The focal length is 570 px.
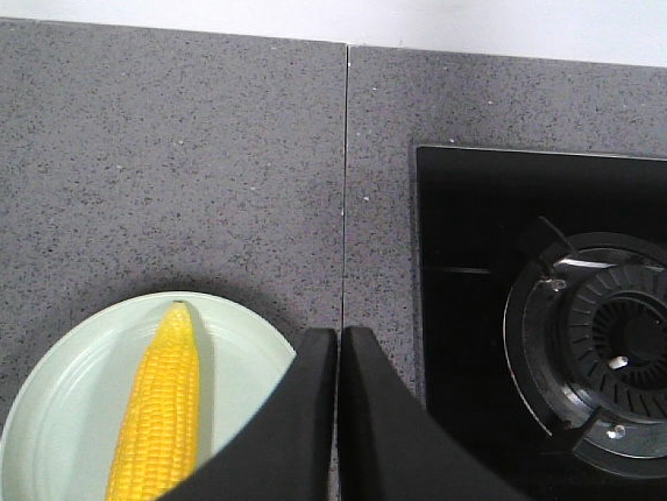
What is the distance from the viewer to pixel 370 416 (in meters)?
0.083

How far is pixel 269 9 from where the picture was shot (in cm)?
48.7

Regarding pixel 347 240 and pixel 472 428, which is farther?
pixel 347 240

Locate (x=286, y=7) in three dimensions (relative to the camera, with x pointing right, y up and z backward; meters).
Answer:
(-0.040, 0.208, -0.485)

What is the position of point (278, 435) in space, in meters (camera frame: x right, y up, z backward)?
(-0.007, -0.024, -0.078)

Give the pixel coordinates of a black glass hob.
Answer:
(481, 258)

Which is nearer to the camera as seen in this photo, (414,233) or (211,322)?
(211,322)

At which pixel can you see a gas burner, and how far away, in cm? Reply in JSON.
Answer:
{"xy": [621, 343], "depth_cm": 40.2}

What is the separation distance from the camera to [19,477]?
1.175 ft

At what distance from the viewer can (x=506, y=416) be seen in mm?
403

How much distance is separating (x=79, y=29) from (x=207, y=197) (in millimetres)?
201

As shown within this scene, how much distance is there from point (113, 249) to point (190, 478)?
390 mm

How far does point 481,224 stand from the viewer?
0.460 metres

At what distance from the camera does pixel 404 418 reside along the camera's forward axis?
0.083m

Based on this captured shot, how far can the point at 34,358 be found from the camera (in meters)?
0.400

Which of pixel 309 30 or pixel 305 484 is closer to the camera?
pixel 305 484

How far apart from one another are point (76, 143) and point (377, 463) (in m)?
0.454

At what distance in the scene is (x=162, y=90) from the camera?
19.02 inches

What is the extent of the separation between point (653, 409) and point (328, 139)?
308 mm
